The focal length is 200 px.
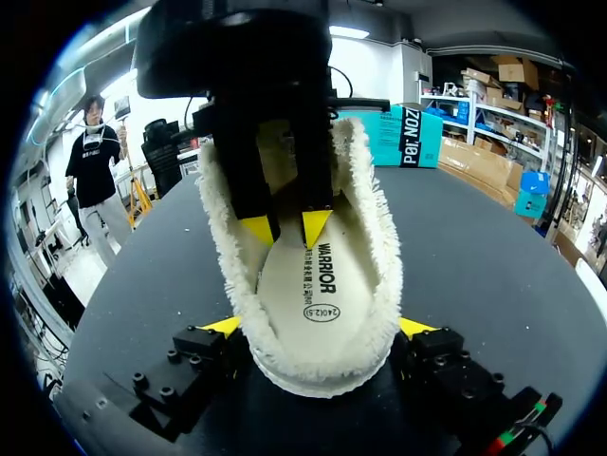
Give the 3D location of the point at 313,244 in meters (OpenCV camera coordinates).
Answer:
(-0.002, 0.002, 0.137)

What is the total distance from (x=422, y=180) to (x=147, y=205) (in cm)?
309.8

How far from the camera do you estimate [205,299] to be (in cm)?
12.9

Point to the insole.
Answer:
[318, 286]

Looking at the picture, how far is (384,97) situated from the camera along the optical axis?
2.689 m

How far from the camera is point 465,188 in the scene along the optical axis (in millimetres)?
337

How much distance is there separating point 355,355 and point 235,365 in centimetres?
5.6

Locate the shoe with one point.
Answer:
(370,247)

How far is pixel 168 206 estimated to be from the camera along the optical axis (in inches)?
11.08

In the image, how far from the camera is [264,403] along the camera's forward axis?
0.074 meters

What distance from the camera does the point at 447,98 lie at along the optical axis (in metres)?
1.877

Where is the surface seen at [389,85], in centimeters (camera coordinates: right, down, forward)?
(130.5, -276.5, 256.3)

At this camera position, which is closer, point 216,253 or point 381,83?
point 216,253

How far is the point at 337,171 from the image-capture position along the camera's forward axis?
12.9 centimetres

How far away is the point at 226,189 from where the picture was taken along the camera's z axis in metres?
0.110

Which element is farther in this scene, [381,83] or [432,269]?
[381,83]

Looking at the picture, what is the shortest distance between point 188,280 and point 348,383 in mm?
146

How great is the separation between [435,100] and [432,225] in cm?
364.4

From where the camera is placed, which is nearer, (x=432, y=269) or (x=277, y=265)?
(x=277, y=265)
